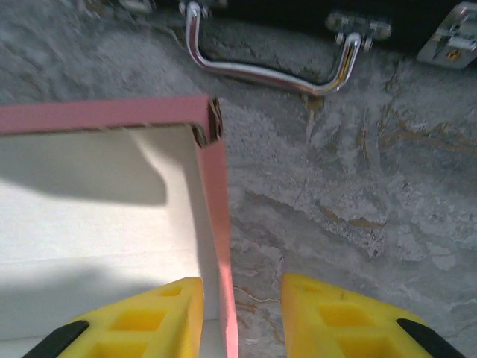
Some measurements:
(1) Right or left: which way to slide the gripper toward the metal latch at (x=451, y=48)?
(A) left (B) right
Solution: B
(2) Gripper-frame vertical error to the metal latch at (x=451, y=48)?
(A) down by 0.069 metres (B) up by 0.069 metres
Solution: B
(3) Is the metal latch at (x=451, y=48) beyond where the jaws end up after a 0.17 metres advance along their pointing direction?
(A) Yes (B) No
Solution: B
